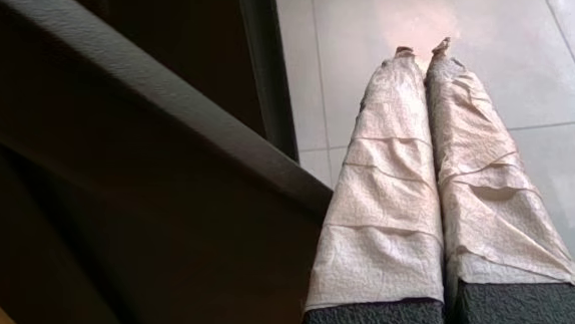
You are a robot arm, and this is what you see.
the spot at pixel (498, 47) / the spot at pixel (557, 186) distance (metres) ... 0.4
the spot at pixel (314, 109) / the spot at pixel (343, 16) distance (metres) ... 0.3
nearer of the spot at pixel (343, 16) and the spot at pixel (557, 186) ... spot at pixel (557, 186)
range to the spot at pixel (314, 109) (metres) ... 1.5
